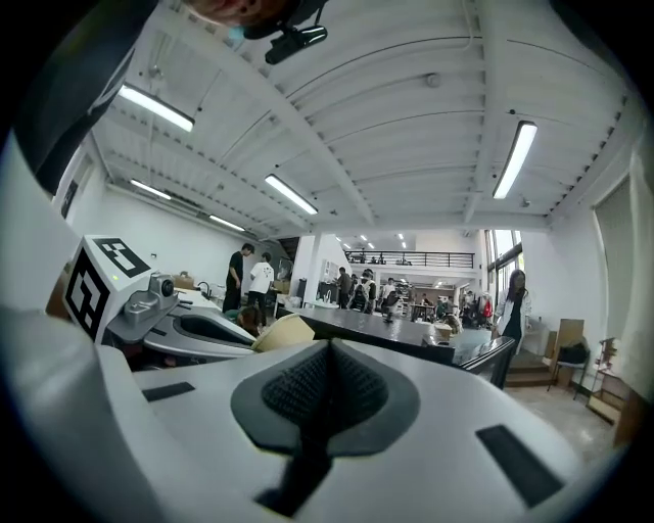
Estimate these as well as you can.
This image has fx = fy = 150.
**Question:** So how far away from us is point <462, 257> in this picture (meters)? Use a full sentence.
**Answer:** As far as I can tell, point <462, 257> is 4.05 metres from the camera.

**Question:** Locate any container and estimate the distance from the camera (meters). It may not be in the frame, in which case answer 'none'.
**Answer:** <284, 334>, 0.18 metres

